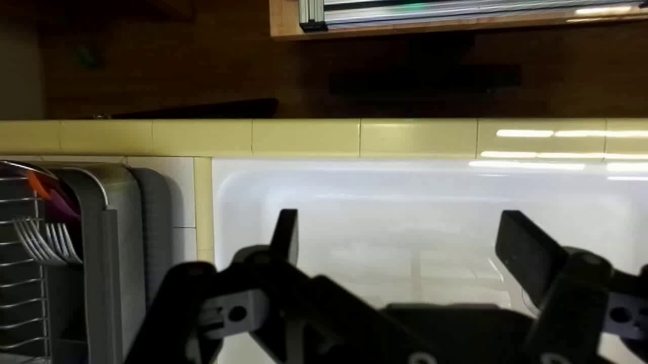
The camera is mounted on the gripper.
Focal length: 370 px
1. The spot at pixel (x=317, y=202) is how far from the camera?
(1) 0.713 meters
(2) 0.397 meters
(1)
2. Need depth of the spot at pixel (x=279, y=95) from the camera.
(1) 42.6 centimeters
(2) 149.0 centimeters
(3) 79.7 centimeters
(2)
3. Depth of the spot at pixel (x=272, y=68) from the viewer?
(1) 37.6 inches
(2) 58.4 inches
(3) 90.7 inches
(2)
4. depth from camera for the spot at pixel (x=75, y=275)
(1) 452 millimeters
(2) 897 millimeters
(1)
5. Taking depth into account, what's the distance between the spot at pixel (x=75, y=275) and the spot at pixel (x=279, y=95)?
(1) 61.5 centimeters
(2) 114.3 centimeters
(2)
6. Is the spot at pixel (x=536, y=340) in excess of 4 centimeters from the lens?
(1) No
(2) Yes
(2)
